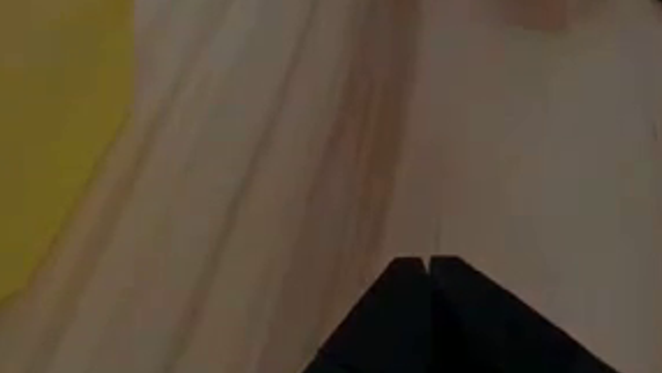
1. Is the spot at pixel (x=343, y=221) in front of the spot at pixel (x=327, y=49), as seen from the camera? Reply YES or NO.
YES
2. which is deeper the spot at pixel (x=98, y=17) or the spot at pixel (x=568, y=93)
Of the two, the spot at pixel (x=98, y=17) and the spot at pixel (x=568, y=93), the farther is the spot at pixel (x=568, y=93).
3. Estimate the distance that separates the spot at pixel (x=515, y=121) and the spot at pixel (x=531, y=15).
The distance separating the spot at pixel (x=515, y=121) and the spot at pixel (x=531, y=15) is roughly 77 millimetres.
